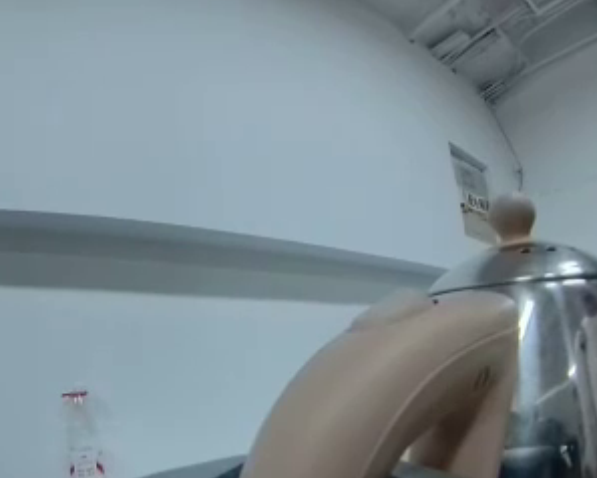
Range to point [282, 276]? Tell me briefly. That's 1027 millimeters.
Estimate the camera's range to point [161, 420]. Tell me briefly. 703 millimeters, roughly.
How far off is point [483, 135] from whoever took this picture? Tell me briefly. 1874 millimeters, roughly.
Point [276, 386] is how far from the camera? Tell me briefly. Close to 895 millimeters.
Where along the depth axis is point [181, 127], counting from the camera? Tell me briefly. The camera is 846 millimeters from point [181, 127].
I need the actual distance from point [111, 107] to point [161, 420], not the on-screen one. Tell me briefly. Best guess: 880 millimeters.
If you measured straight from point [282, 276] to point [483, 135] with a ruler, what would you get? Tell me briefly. About 1748 millimeters apart.
